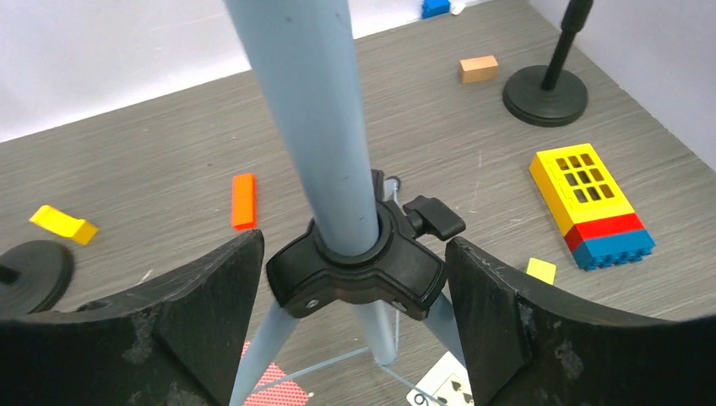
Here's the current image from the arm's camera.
Suppose the robot is aiming for the leg at (282, 320) but is positioned above the face-up card at (443, 382) by mistake. To fix this, should it move left or right?
[a] left [b] right
Answer: a
Is this statement false or true: the leg at (282, 320) is not to the right of the face-up card at (443, 382)?
[a] true [b] false
Answer: a
